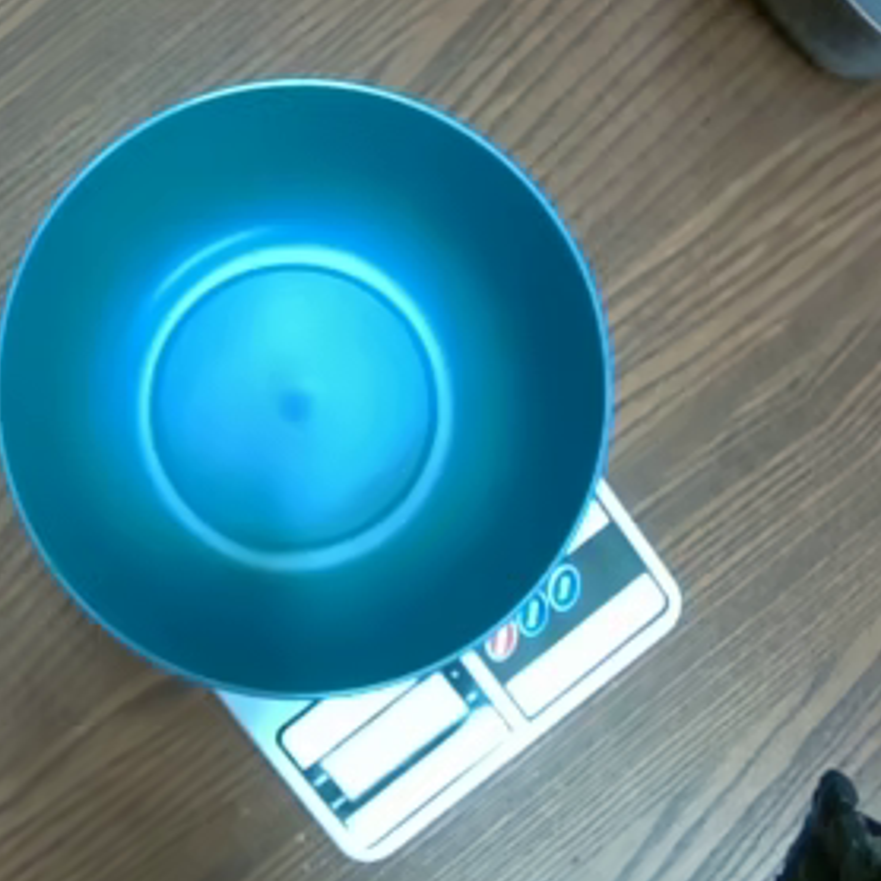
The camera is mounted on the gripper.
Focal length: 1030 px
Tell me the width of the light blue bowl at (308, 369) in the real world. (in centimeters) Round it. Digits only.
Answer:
17
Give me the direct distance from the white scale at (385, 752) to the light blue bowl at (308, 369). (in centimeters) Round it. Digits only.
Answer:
14
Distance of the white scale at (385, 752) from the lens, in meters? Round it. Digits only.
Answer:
0.36
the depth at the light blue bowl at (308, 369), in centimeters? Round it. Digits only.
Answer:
34
